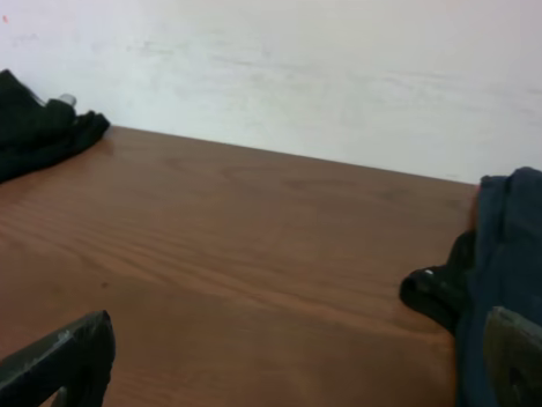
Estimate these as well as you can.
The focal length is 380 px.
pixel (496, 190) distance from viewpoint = 47.0 centimetres
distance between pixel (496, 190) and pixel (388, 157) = 17.0 centimetres
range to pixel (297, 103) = 59.5 centimetres
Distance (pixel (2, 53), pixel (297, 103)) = 56.5 centimetres
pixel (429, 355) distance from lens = 29.3 centimetres
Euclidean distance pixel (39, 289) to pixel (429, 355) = 34.1 centimetres
